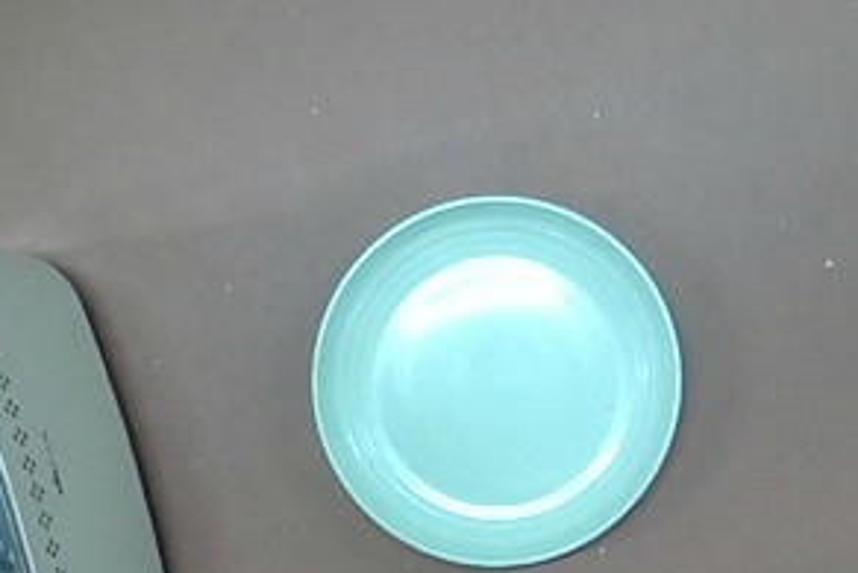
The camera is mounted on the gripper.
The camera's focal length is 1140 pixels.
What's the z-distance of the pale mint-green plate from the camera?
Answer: About 62.6 cm.
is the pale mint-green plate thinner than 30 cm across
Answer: Yes.
